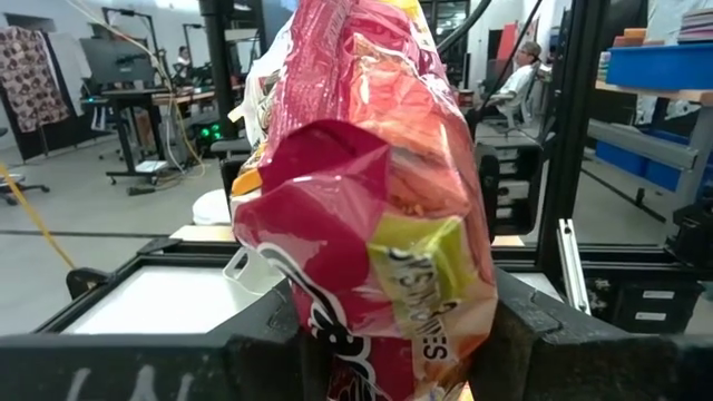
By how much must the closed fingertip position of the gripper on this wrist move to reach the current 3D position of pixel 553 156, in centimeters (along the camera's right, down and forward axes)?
(27.8, -9.0, 42.3)

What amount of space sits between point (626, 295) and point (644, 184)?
2327 millimetres

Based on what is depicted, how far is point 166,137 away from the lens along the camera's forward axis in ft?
14.503

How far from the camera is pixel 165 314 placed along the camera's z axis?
53.3 centimetres

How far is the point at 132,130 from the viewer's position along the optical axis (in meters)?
4.304

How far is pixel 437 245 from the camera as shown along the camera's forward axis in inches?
2.22

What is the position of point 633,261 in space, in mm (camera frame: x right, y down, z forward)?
(471, 99, 613)

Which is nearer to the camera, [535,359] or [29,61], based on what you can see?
[535,359]

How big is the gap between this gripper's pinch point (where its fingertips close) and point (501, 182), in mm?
130

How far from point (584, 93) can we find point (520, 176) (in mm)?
381

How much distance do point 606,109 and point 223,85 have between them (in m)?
3.263

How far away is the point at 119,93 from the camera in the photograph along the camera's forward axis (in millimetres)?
3791

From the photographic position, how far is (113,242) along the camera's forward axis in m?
2.660

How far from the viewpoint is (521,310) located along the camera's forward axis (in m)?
0.067

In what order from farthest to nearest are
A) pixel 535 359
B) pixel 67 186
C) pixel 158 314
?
pixel 67 186, pixel 158 314, pixel 535 359

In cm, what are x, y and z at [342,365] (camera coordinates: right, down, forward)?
(-0.3, 3.3, 7.4)

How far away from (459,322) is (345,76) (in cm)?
5.1

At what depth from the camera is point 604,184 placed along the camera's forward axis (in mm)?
3440

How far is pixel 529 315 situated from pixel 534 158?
0.161 meters

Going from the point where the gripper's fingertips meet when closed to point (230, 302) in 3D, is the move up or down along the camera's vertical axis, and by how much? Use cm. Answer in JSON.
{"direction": "down", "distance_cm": 13.4}

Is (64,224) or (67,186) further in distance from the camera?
(67,186)

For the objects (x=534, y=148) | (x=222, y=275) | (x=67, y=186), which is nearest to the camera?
(x=534, y=148)

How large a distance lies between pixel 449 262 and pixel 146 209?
368.7cm

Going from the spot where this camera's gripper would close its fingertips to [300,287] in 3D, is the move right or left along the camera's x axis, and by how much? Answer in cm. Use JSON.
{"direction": "left", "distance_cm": 2.1}

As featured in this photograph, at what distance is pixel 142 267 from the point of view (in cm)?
65.9

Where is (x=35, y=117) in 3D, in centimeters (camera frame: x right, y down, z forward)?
(-438.0, -116.7, 481.9)

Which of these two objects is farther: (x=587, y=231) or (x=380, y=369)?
(x=587, y=231)
